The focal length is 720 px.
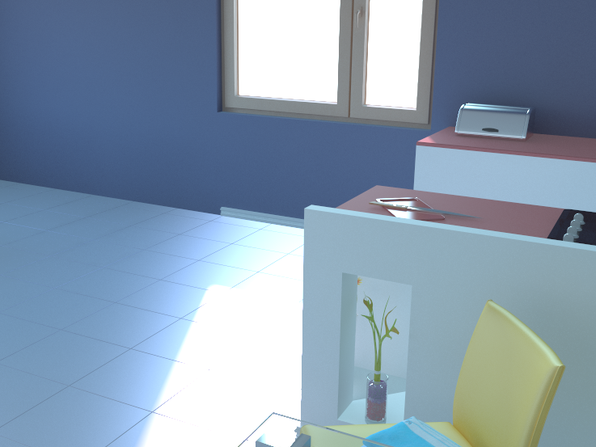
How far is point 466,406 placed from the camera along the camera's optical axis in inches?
68.1

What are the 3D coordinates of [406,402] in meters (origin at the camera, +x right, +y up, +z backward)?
(0.32, -0.53, -2.14)

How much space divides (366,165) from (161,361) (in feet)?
6.59

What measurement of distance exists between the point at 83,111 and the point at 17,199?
0.81 meters

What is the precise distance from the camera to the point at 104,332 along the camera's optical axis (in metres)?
3.15

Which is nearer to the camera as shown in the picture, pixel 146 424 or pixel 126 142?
pixel 146 424

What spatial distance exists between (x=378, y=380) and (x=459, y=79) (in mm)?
2314

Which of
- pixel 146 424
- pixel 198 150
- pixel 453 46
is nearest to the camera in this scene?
pixel 146 424

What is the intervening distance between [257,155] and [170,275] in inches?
48.1

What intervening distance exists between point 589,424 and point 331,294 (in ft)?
2.59

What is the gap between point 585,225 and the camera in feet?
7.08

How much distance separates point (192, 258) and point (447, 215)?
7.04 feet

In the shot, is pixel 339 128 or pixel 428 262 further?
pixel 339 128

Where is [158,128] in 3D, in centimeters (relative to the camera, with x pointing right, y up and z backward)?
(-99, 67, -505)

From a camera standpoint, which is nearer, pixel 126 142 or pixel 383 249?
pixel 383 249

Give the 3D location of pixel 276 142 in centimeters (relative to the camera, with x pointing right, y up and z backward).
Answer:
(-14, 52, -464)

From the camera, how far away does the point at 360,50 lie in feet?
14.0

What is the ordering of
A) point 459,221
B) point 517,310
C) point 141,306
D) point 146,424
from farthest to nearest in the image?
point 141,306 > point 146,424 > point 459,221 > point 517,310

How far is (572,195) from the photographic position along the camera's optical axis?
10.9 feet

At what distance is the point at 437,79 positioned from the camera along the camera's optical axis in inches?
160

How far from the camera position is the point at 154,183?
5.19 m

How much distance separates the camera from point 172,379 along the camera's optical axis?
2.76m

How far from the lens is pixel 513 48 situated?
3.84m
